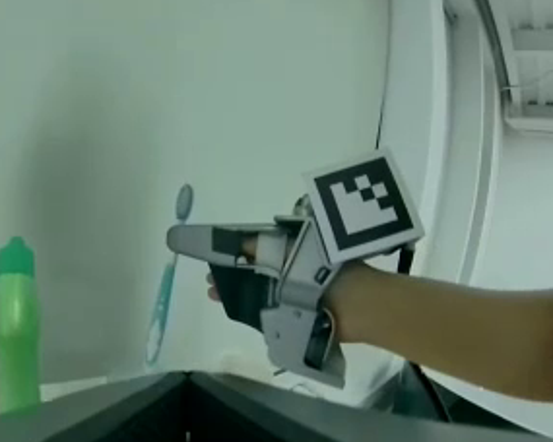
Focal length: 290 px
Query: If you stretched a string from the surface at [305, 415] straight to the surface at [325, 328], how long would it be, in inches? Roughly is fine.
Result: 5
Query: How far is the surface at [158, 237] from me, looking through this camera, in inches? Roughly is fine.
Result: 21
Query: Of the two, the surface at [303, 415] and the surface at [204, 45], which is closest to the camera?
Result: surface at [303, 415]
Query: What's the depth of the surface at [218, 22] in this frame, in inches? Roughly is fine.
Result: 21
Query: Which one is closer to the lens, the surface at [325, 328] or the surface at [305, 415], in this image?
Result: surface at [305, 415]
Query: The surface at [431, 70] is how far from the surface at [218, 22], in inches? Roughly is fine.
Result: 34
